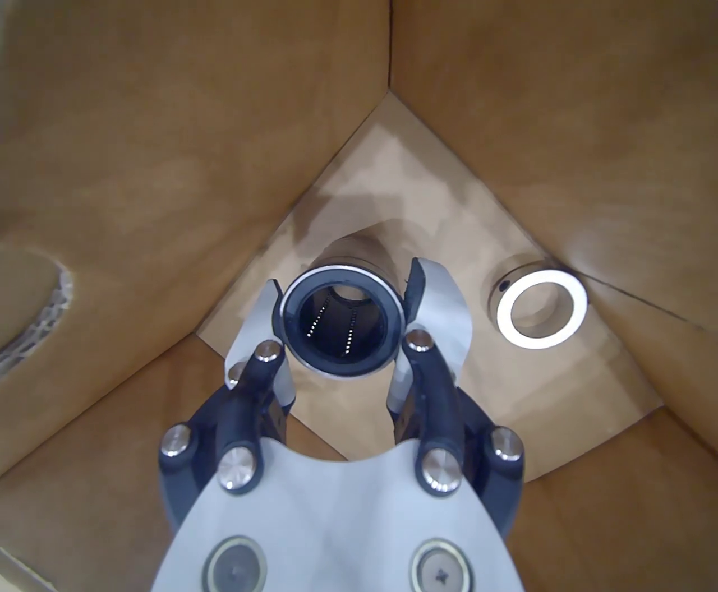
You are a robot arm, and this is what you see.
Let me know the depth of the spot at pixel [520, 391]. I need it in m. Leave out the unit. 0.180
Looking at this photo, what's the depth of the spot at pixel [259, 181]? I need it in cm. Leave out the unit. 10.2
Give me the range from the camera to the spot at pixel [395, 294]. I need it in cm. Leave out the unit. 9.2
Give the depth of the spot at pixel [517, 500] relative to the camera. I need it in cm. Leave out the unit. 5.9
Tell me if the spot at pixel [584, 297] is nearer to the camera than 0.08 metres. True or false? false
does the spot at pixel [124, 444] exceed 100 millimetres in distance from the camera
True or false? true
